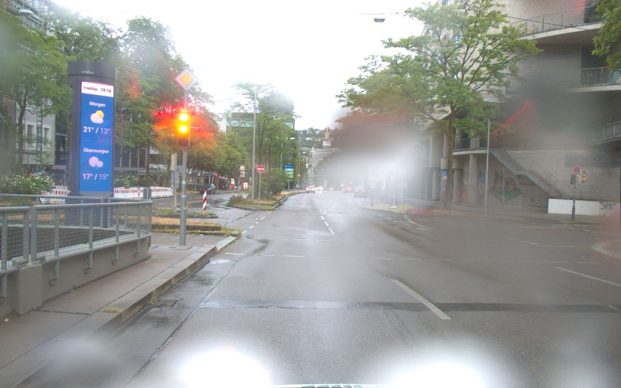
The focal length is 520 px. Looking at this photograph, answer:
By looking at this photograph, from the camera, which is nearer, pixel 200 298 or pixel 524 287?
pixel 200 298

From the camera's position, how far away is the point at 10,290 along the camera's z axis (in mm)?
5422

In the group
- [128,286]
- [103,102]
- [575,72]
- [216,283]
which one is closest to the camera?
[128,286]

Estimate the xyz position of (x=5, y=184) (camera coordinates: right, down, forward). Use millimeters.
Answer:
(-19182, -389, 32365)

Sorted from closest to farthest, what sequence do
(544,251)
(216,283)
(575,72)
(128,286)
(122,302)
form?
(122,302) < (128,286) < (216,283) < (544,251) < (575,72)

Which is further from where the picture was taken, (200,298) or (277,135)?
(277,135)

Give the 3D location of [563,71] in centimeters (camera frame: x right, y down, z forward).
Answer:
(1980, -908, 4174)

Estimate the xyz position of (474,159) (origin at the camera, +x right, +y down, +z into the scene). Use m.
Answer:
(14.04, -2.64, 46.19)

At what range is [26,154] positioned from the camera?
41035 mm

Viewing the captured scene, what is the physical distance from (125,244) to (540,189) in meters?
38.6

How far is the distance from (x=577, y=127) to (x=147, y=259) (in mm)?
46269

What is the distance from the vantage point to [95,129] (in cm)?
1653

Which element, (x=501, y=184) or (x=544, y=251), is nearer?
(x=544, y=251)

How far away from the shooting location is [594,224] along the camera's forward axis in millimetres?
27661

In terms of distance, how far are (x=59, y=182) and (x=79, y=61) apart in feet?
108

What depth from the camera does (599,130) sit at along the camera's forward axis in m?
42.9

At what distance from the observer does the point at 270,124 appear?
51.0m

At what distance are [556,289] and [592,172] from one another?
3408 cm

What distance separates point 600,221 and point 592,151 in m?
9.76

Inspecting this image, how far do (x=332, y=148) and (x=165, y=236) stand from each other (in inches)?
1068

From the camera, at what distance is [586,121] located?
1786 inches

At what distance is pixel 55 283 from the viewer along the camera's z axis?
642 centimetres

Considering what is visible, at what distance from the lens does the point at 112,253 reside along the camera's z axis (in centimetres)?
821
